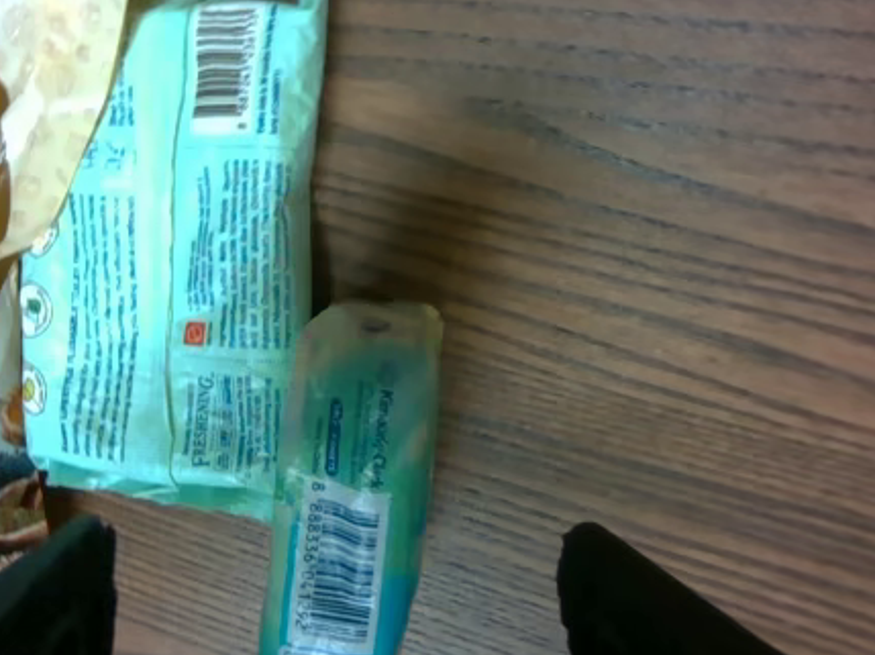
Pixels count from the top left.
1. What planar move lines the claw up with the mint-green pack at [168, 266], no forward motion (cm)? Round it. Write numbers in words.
four centimetres left and two centimetres up
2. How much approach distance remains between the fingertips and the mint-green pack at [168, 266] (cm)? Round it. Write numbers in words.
seven centimetres
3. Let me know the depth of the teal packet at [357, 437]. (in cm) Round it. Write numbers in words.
twelve centimetres
